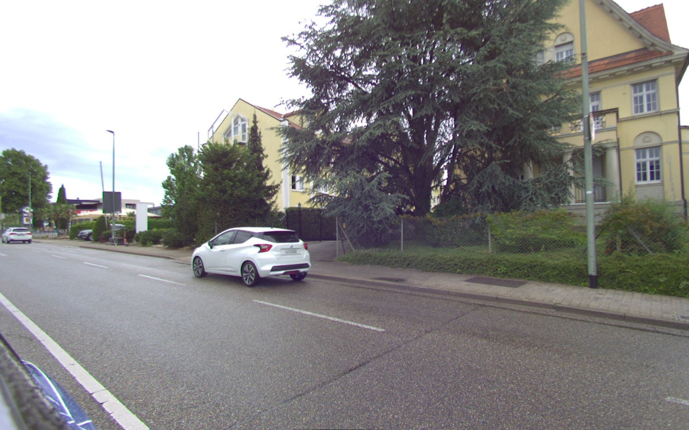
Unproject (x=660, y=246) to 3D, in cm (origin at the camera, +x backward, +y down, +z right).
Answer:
(-772, 69, 693)

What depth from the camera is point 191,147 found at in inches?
1814

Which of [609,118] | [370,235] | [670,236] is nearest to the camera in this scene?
[670,236]

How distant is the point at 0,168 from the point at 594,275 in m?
101

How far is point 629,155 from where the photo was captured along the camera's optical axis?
18045 mm

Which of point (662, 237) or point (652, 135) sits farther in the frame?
point (652, 135)

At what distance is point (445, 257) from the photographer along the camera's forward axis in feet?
33.3

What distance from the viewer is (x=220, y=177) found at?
18.9m

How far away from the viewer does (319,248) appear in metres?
8.36

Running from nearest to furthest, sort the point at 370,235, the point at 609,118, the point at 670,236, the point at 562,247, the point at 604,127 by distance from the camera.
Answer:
the point at 670,236, the point at 562,247, the point at 370,235, the point at 609,118, the point at 604,127

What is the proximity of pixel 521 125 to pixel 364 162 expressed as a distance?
209 inches

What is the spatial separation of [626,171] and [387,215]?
14.2m

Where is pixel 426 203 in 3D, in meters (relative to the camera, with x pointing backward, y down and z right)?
(-16.18, -0.46, 3.96)

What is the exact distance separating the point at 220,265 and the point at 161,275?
2.79 meters

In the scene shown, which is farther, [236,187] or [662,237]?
[236,187]

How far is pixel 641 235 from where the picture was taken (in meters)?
8.02

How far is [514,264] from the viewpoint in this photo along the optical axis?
8922 mm

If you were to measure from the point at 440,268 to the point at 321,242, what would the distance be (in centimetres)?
384

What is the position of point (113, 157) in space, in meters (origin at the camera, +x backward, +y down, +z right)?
(-28.61, -4.40, -18.00)

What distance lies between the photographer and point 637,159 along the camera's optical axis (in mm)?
18010

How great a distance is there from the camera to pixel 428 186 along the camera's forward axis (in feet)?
52.1

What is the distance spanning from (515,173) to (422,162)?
4645 millimetres

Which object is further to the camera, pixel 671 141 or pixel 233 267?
pixel 671 141
